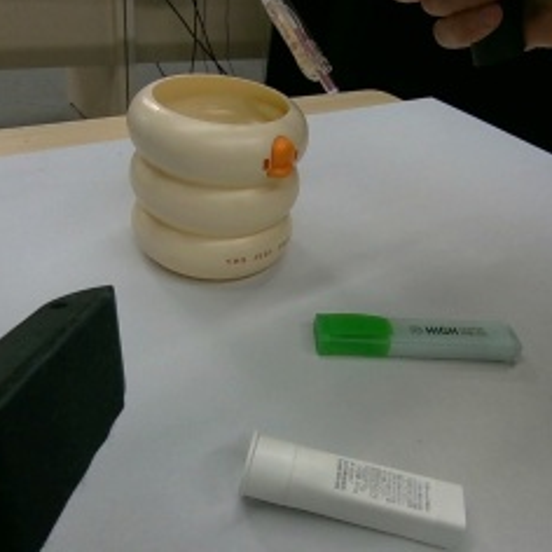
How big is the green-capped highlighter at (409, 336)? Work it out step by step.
Actual size ≈ 11.9 cm
Edge pixels: (314, 333), (517, 341)
Apparent size = sqrt((517 - 314)^2 + (341 - 333)^2) = 203 px
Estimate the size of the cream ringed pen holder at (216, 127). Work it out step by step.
Actual size ≈ 13.1 cm
Edge pixels: (217, 76), (217, 279)
Apparent size = 279 - 76 = 203 px
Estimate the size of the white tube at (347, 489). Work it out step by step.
Actual size ≈ 8.7 cm
Edge pixels: (245, 463), (463, 519)
Apparent size = sqrt((463 - 245)^2 + (519 - 463)^2) = 225 px
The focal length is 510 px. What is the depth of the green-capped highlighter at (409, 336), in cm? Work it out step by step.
Distance = focal length * actual size / apparent size = 510 * 11.9 / 203 = 29.9 cm
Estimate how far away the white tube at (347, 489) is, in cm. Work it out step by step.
Distance = focal length * actual size / apparent size = 510 * 8.7 / 225 = 19.7 cm
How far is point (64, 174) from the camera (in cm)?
38.5
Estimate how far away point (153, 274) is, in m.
0.309
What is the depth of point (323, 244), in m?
0.367
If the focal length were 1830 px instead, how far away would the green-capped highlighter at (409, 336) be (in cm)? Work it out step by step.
Distance = focal length * actual size / apparent size = 1830 * 11.9 / 203 = 107.3 cm
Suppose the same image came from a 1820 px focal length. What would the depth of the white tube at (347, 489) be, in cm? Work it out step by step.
Distance = focal length * actual size / apparent size = 1820 * 8.7 / 225 = 70.4 cm
